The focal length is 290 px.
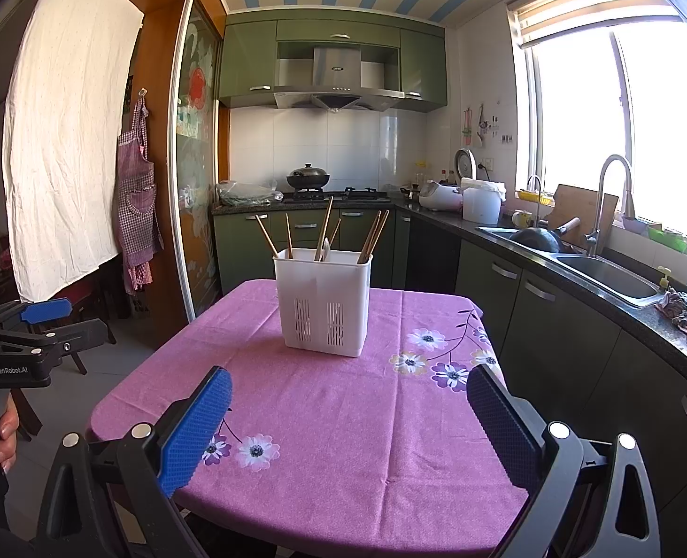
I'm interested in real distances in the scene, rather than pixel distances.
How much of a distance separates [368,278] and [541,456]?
36.9 centimetres

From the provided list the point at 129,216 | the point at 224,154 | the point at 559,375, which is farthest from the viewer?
the point at 224,154

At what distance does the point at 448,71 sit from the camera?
5.846 feet

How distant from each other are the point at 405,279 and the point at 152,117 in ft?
5.910

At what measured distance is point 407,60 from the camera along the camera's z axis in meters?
1.729

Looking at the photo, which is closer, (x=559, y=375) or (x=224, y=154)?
(x=559, y=375)

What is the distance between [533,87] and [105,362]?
322.0 cm

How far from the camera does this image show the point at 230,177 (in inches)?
86.95

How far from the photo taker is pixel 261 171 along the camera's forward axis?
2.237 m

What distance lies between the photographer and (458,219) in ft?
4.583

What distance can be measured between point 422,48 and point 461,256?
1.824 m

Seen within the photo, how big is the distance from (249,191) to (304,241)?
53.9 cm

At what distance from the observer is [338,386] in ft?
1.276

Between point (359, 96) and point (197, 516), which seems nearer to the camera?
point (197, 516)

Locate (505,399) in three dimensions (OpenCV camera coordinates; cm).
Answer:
(5.4, 4.0, 7.9)

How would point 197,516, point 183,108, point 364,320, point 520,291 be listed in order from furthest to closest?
point 183,108 → point 520,291 → point 364,320 → point 197,516

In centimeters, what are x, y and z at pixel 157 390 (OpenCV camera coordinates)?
(-28.2, 16.4, 34.7)

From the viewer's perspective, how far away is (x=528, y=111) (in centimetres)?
126.9

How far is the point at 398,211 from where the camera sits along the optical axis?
192.4 centimetres

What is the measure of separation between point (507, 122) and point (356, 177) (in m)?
1.349

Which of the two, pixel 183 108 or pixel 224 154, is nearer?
pixel 183 108

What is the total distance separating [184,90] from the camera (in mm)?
1176

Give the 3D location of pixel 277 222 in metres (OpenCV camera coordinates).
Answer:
(-0.442, -0.380, 1.895)
